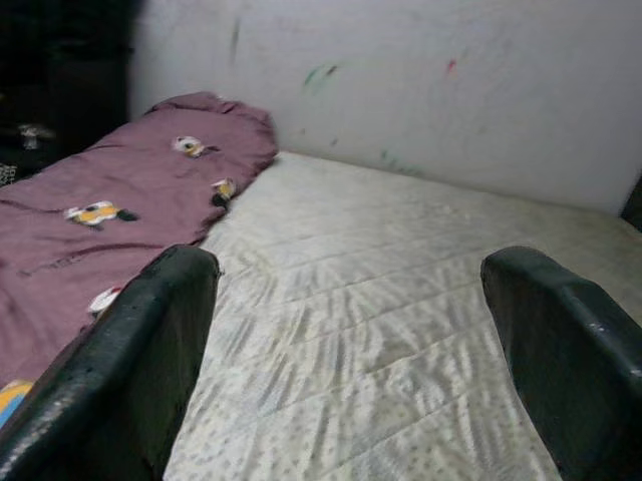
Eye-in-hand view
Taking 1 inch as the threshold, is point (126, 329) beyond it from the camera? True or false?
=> True.
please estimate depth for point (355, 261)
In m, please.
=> 0.86 meters.
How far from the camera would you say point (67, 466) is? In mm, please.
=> 51 millimeters.
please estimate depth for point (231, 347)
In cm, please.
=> 59 centimeters.
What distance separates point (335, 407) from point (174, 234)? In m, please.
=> 0.47 meters.
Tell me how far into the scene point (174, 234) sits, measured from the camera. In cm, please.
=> 80 centimeters.
